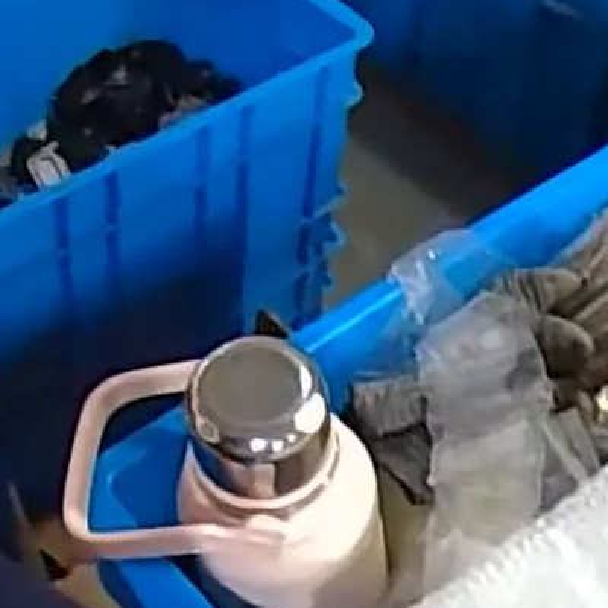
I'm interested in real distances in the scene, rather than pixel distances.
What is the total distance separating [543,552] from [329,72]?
28.20 inches

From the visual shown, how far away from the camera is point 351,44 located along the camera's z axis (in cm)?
117.0

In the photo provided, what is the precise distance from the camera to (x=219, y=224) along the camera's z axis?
3.845ft

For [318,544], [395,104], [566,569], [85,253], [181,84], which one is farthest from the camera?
[395,104]

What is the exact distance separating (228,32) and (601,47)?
617 millimetres

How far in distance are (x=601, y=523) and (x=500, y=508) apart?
72mm

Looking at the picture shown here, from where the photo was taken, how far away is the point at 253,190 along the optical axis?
1182mm

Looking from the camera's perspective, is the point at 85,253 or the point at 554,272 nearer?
the point at 554,272

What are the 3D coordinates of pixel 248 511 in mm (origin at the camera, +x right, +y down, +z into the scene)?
(-26, 96, 570)

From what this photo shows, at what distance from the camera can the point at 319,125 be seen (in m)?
1.221

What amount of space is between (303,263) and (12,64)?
413 millimetres

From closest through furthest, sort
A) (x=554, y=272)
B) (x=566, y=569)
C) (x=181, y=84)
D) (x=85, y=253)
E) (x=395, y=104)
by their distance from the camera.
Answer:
(x=566, y=569), (x=554, y=272), (x=85, y=253), (x=181, y=84), (x=395, y=104)

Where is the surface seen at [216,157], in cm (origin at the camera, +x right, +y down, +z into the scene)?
(-8.0, -13.4, 110.1)

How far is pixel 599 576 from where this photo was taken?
52.5 centimetres

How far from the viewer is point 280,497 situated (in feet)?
1.858

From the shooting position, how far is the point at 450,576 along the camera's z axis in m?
0.542

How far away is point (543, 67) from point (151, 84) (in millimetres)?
634

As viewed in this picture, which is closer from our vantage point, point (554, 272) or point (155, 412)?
point (155, 412)

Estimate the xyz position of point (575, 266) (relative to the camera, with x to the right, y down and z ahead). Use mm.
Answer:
(160, -23, 733)

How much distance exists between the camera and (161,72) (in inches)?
56.52

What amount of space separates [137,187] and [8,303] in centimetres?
15.6

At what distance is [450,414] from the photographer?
0.646 metres

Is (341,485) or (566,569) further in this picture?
(341,485)
